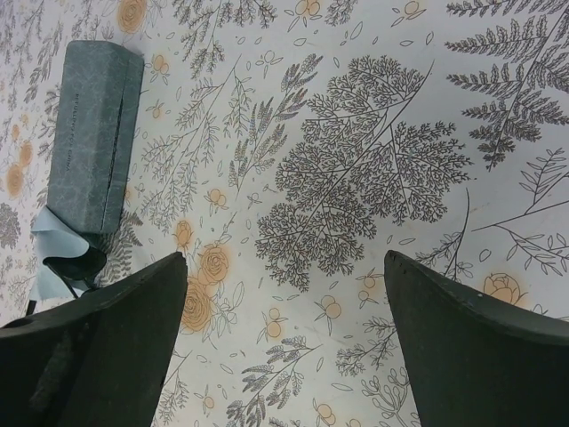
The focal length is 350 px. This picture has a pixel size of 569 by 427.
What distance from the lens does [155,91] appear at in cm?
29.6

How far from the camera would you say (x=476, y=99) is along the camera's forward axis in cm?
17.8

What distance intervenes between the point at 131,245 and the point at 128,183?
56 mm

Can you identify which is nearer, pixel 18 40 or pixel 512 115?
pixel 512 115

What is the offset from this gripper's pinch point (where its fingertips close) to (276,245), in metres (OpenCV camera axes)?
(-0.006, 0.000, 0.089)

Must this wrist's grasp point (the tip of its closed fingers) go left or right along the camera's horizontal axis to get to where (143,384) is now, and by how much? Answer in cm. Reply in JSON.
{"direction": "left", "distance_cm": 4.2}

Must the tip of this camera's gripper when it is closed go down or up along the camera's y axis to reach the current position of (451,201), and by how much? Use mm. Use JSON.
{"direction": "up", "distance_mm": 28}

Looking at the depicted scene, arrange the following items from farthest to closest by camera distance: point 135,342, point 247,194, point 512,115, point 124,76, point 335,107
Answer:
point 124,76, point 247,194, point 335,107, point 512,115, point 135,342

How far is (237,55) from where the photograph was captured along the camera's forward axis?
0.25 m

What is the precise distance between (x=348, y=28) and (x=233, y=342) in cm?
22.7

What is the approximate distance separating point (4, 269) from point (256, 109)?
1.343ft

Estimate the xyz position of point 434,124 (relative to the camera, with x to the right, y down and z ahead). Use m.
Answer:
(0.080, -0.051, 0.188)

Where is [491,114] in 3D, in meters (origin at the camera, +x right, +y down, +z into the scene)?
(0.103, -0.052, 0.175)

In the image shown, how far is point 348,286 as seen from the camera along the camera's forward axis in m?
0.21

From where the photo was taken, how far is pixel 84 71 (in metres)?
0.29

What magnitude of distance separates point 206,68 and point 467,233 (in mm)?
217

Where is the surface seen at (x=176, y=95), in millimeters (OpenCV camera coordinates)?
(-91, -99, 284)

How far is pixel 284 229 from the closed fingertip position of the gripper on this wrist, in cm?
8.6

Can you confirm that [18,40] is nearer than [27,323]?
No

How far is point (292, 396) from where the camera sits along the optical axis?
0.764 ft

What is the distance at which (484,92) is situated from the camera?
176mm

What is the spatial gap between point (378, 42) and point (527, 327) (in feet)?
0.60

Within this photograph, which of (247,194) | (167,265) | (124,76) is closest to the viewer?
(167,265)

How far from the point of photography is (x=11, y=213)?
425 mm

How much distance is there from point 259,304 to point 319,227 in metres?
0.07

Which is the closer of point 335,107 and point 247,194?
point 335,107

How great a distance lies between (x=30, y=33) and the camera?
398 mm
